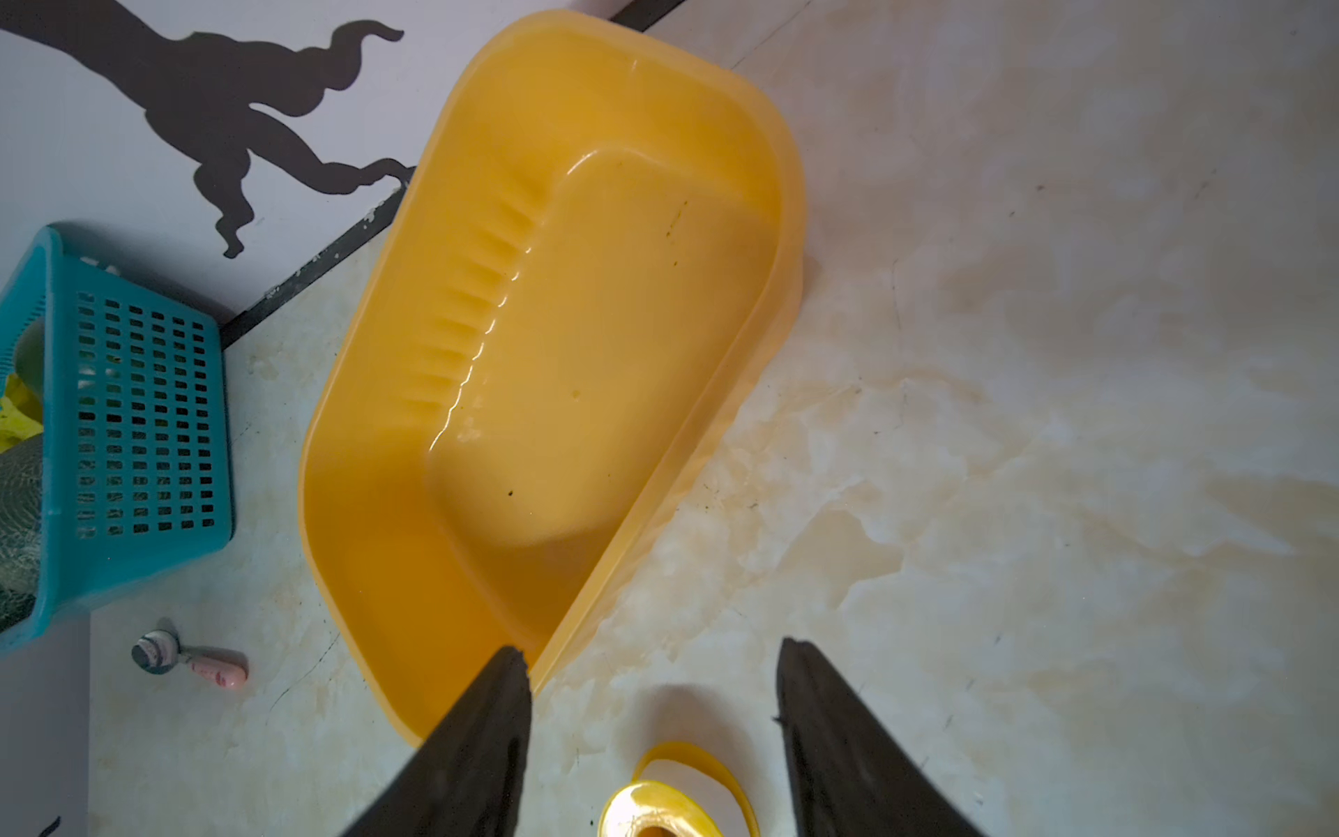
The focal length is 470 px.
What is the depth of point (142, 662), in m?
0.414
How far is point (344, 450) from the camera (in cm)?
23.7
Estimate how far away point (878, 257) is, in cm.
17.6
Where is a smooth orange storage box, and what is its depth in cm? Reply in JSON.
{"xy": [579, 309], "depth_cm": 23.5}
